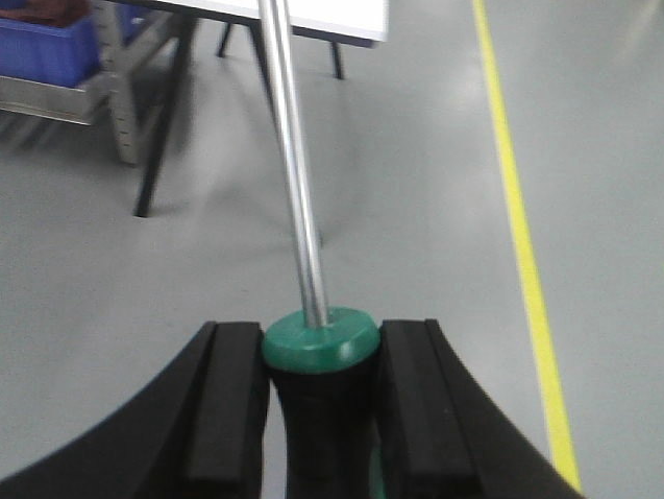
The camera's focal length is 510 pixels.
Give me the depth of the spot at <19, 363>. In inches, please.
Approximately 47.2 inches.
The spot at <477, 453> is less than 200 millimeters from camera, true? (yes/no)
Yes.
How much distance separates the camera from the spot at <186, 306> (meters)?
Approximately 1.355 meters.
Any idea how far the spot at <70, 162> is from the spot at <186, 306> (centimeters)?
Approximately 67.4 centimeters.
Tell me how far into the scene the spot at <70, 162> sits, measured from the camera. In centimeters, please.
Approximately 162.1 centimeters.
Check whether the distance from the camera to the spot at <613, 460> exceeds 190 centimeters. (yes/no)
No.
